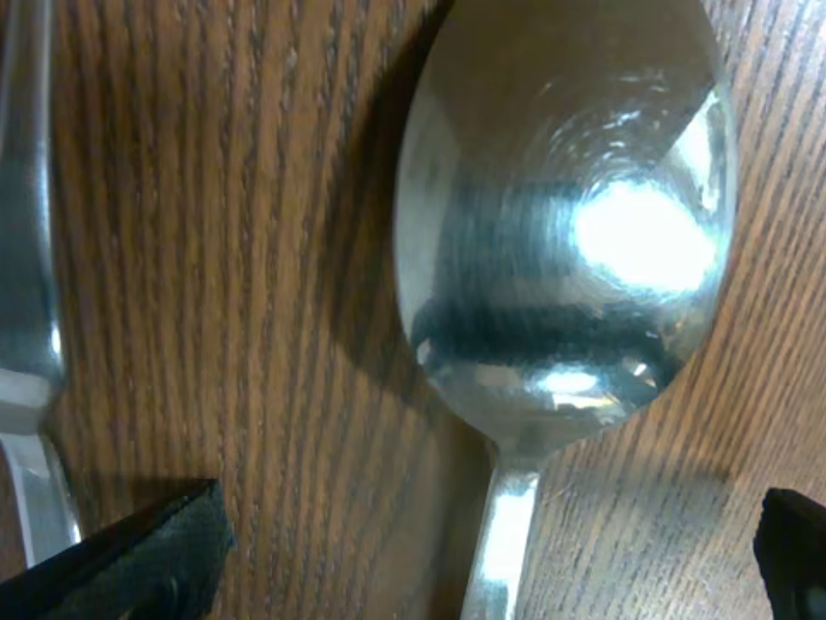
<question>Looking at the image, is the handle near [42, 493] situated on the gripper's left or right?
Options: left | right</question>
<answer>left</answer>
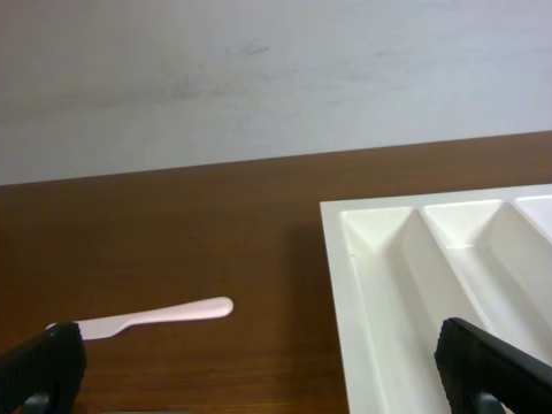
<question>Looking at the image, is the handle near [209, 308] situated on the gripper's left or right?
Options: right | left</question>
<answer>left</answer>
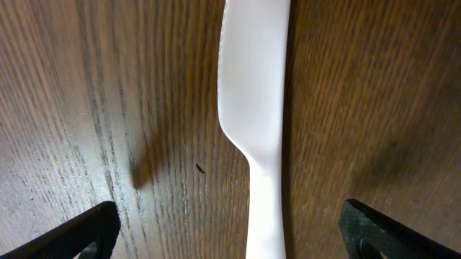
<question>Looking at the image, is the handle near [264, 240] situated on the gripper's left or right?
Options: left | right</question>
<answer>right</answer>
